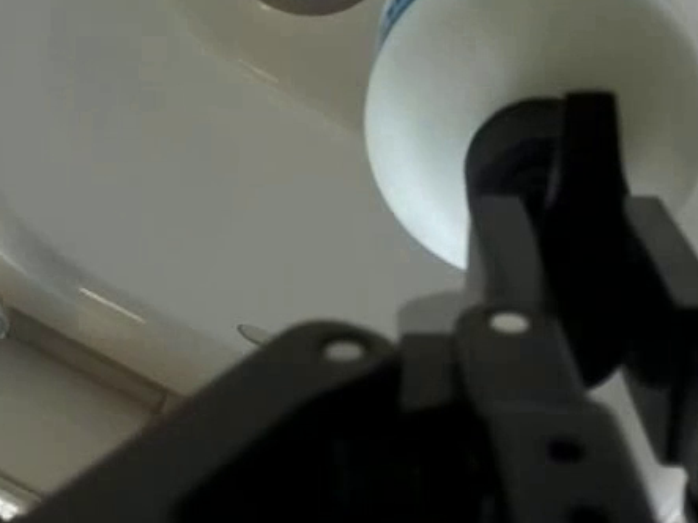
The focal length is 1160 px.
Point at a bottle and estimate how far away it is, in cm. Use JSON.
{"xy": [528, 13], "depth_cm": 18.6}
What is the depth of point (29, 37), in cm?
60.3
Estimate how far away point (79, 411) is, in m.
0.545
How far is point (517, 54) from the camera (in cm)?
18.7
